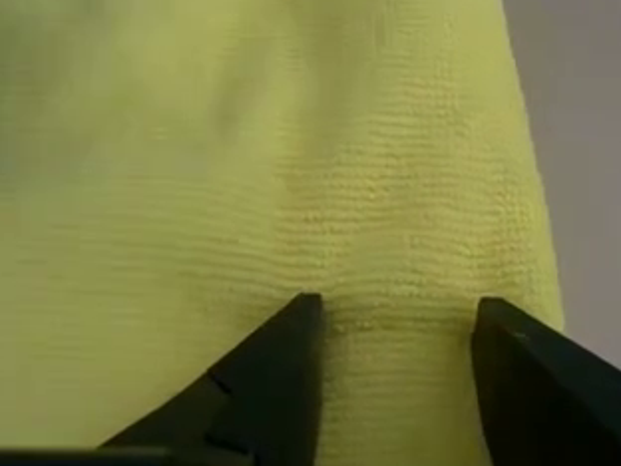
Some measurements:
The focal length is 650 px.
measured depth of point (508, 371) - 3 in
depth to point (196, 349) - 4 in
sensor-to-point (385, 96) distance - 5 in
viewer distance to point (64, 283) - 4 in
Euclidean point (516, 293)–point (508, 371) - 1 in
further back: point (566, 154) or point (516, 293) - Point (566, 154)
